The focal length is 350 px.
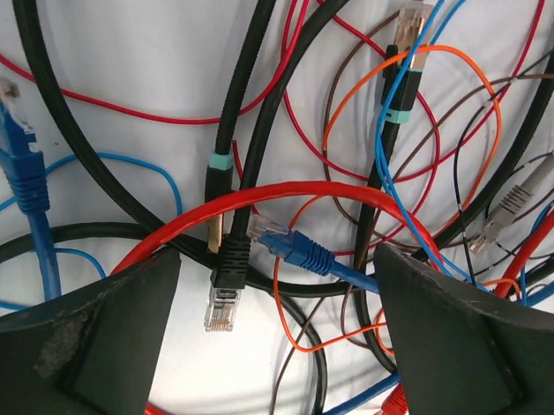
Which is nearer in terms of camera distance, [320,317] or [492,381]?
[492,381]

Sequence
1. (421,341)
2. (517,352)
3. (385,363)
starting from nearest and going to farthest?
(517,352) < (421,341) < (385,363)

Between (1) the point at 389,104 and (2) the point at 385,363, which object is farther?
(2) the point at 385,363

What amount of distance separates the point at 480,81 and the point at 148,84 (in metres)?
0.147

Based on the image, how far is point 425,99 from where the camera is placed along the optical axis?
156mm

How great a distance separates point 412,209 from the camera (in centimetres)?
17.8

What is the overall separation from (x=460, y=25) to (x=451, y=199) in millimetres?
84

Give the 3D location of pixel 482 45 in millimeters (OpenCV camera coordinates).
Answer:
(93, -73, 154)

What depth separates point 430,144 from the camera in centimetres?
16.6

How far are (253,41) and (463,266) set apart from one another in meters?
0.175

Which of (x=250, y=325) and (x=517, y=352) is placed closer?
(x=517, y=352)

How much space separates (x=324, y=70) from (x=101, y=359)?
0.125 meters

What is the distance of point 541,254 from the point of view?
22.1 cm

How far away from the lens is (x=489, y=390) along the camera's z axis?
6.8cm

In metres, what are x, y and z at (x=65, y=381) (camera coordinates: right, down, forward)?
(-0.044, 0.036, 0.070)

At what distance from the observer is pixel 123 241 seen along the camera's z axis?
0.479 feet

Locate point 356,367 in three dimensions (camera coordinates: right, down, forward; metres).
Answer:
(0.051, 0.103, 0.218)

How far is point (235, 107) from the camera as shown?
12.8 centimetres

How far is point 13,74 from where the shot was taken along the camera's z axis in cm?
11.5

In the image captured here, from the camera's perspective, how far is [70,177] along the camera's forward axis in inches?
5.17

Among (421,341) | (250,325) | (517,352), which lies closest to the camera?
(517,352)

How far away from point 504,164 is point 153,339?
0.594ft

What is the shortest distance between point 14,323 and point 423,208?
0.173 meters
